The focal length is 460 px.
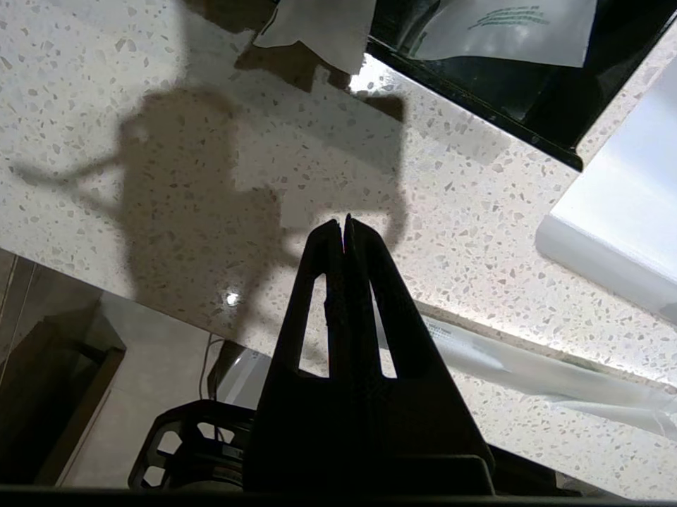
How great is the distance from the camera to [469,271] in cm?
25.8

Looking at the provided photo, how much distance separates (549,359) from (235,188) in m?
0.212

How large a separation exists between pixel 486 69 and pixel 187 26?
128 millimetres

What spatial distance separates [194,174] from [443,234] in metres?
0.131

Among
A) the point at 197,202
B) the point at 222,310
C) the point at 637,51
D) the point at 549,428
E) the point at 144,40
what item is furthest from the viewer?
the point at 549,428

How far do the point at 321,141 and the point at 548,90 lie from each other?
0.099 meters

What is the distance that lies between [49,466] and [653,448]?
40.00 inches

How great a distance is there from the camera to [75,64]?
196 millimetres

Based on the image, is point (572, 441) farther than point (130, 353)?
No

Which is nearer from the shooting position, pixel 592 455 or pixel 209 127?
pixel 209 127

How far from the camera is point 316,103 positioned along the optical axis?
0.697 feet

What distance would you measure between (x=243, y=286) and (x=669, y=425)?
0.297m

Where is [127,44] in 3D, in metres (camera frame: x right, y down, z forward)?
(-0.091, -0.091, 0.194)

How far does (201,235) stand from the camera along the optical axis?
0.237 m

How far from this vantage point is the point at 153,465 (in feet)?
1.327

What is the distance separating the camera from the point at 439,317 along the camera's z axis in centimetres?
27.0

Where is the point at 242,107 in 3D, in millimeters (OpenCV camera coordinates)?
(-44, -67, 210)

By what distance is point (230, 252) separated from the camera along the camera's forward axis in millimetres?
242

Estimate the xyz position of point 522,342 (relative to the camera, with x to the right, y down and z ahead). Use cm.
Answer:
(10.9, 5.3, 28.2)

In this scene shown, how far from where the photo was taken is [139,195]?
22.4cm

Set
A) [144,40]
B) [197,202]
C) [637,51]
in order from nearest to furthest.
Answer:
[637,51]
[144,40]
[197,202]

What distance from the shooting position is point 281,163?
0.731ft
